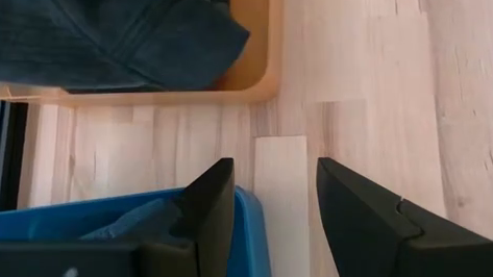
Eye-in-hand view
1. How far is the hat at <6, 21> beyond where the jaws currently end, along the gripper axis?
7.9 centimeters
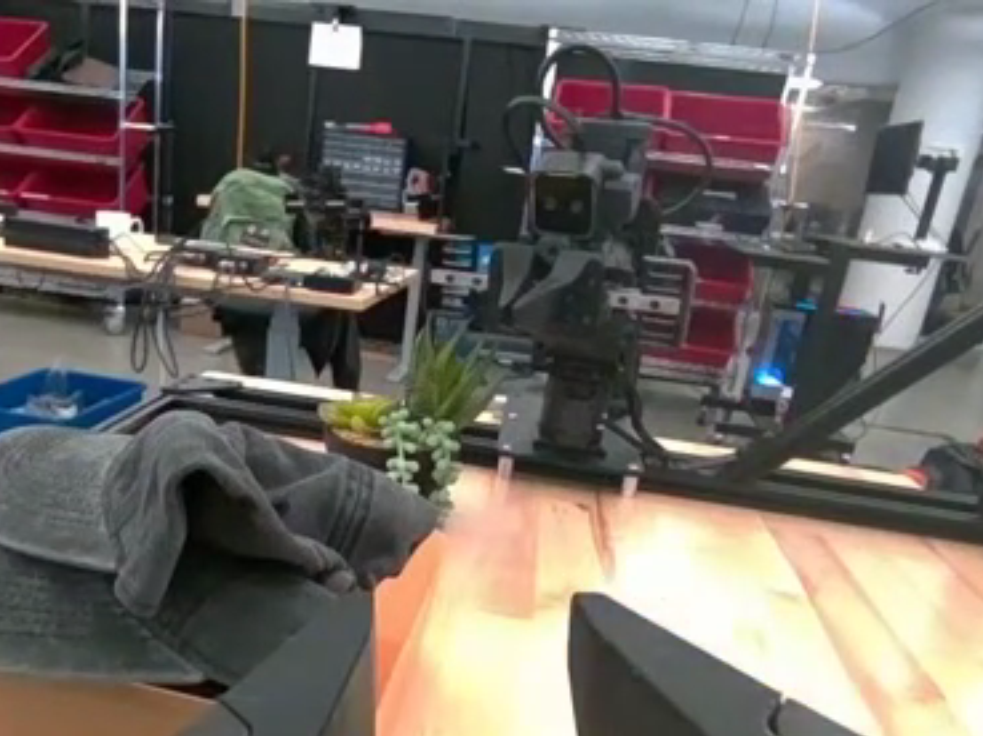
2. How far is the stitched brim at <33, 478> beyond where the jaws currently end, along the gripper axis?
21.4 centimeters
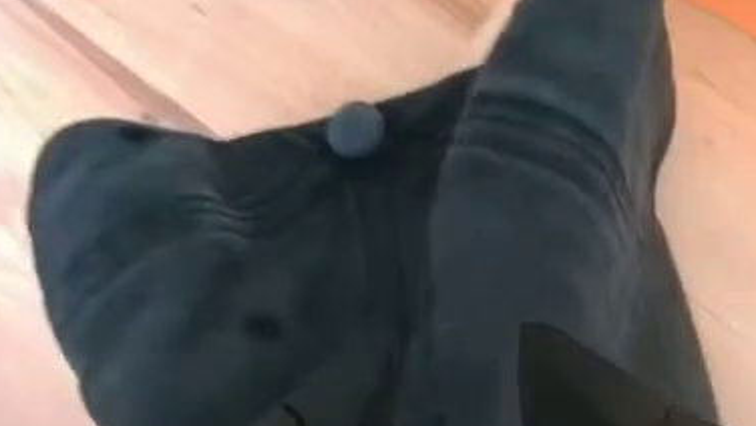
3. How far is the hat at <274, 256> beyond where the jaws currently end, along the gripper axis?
7.1 centimeters
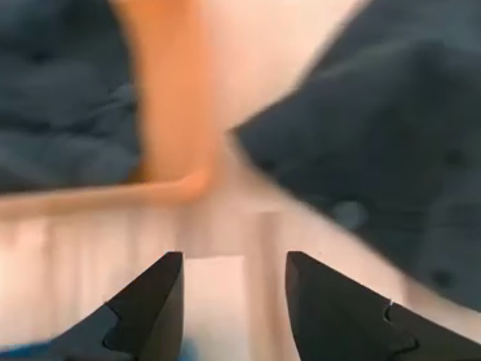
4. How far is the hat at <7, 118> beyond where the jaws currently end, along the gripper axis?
16.5 centimeters
